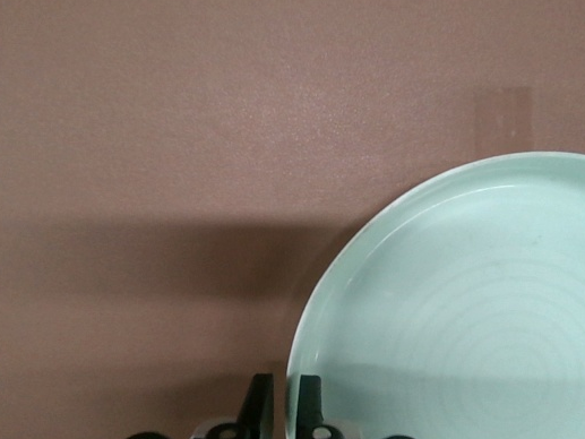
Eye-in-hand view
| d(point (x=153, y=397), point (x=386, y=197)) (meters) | 0.120 |
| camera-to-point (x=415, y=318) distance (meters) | 0.168 |
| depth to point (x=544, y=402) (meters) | 0.171 |
